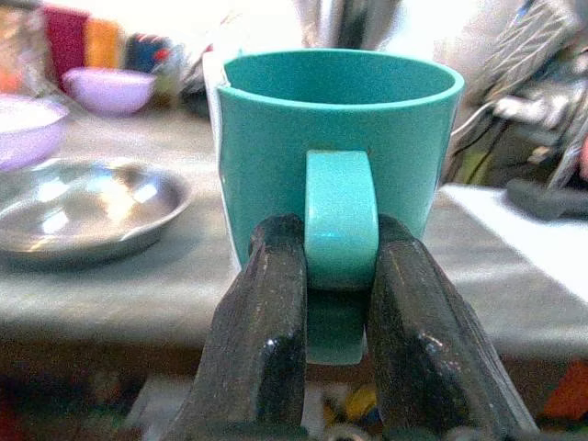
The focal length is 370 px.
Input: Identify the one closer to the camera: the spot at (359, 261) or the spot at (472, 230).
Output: the spot at (359, 261)
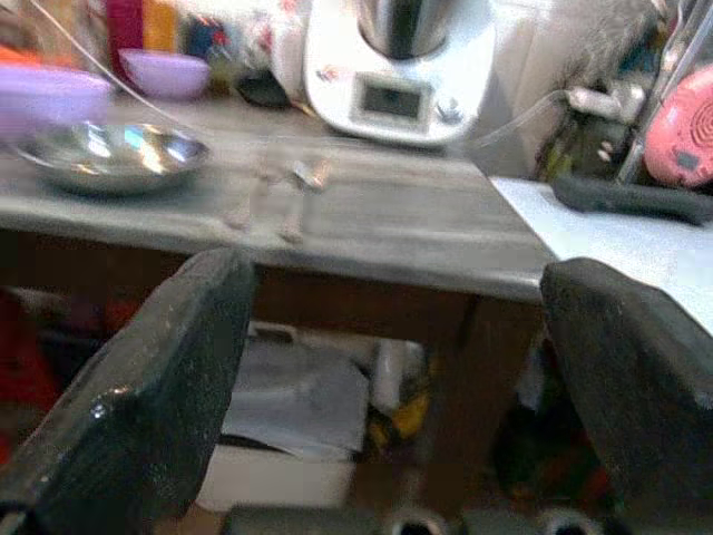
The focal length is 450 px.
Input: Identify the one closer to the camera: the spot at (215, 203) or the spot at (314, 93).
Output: the spot at (215, 203)
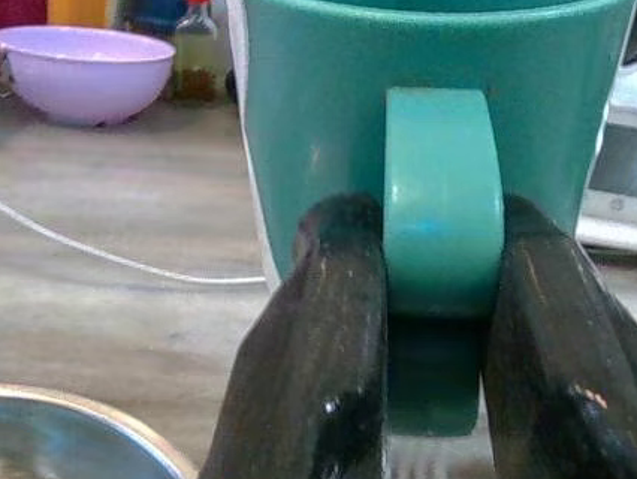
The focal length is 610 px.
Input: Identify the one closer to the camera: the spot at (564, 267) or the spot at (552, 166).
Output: the spot at (564, 267)
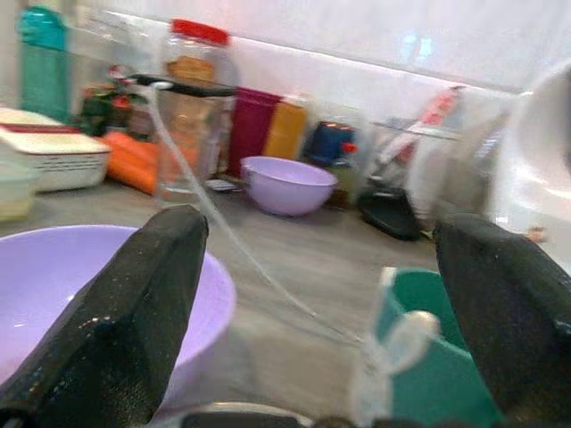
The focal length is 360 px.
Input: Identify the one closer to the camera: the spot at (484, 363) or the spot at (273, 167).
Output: the spot at (484, 363)
